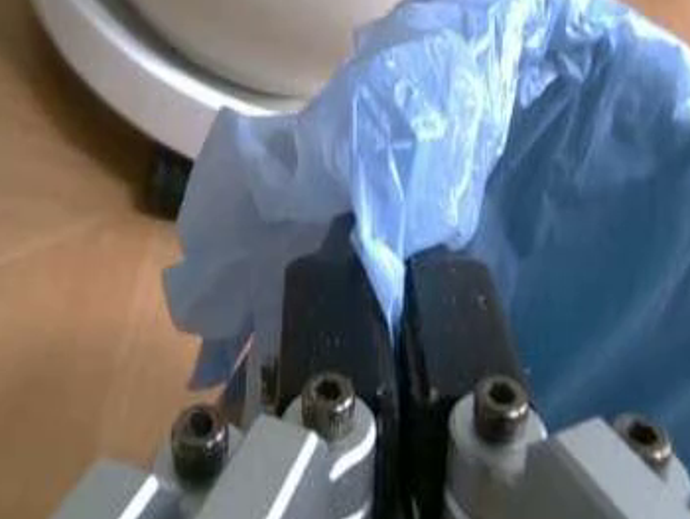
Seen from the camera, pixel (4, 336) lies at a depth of 432 mm.
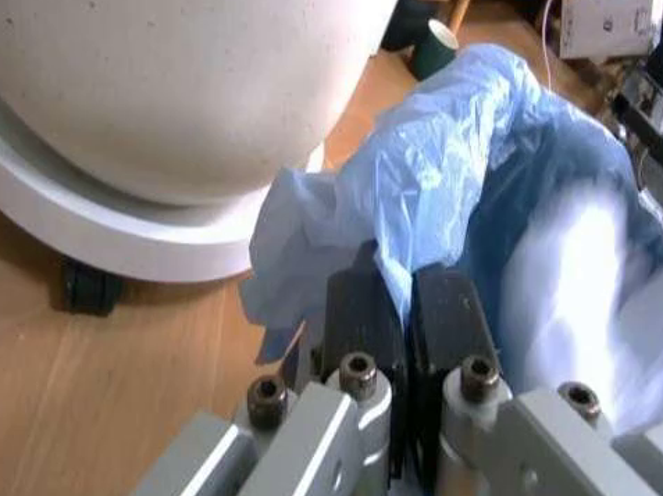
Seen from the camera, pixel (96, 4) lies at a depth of 283 mm.
